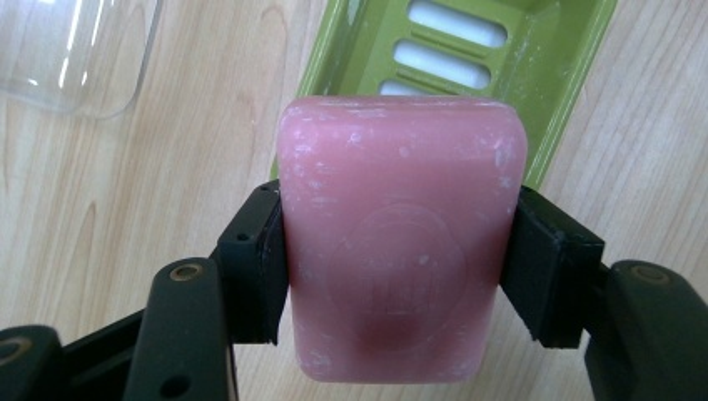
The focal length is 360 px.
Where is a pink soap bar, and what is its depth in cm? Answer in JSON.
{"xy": [401, 166], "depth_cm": 7.6}
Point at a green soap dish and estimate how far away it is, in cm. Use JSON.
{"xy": [508, 50], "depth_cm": 14.3}
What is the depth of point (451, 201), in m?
0.08
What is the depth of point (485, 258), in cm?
8.5
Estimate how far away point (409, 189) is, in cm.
7.8
